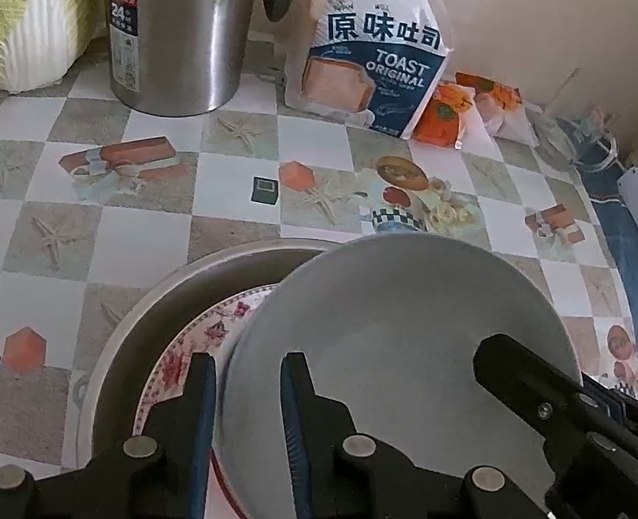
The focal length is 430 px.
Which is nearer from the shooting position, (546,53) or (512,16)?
(512,16)

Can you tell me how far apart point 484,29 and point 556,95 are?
0.12 meters

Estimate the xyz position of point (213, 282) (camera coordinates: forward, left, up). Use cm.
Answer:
(22.4, 5.7, -1.2)

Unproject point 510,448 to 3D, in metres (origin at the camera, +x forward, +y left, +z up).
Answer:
(0.130, -0.070, -0.065)

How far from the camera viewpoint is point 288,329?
133 millimetres

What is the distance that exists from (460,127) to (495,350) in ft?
1.06

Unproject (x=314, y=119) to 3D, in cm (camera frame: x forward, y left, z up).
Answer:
(38.3, 0.2, 13.0)

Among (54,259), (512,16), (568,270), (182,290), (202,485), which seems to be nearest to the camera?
(202,485)

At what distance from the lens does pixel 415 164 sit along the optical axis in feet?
1.29

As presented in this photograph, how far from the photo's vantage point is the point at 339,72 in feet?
1.11

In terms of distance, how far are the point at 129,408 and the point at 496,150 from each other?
450 mm

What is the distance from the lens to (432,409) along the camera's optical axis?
0.15 metres

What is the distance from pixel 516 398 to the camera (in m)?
0.12

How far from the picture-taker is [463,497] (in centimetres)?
7.0

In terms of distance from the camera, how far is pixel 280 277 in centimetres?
24.0

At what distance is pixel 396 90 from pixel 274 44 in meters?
0.17

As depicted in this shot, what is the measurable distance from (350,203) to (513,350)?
0.769 feet

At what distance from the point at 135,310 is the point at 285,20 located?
37.4 cm

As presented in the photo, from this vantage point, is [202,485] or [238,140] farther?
[238,140]

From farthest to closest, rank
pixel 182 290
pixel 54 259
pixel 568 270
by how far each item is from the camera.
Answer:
1. pixel 568 270
2. pixel 54 259
3. pixel 182 290

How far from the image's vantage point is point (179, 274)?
0.22 metres

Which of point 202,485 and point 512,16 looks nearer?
point 202,485

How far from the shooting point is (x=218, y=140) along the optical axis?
0.34 m
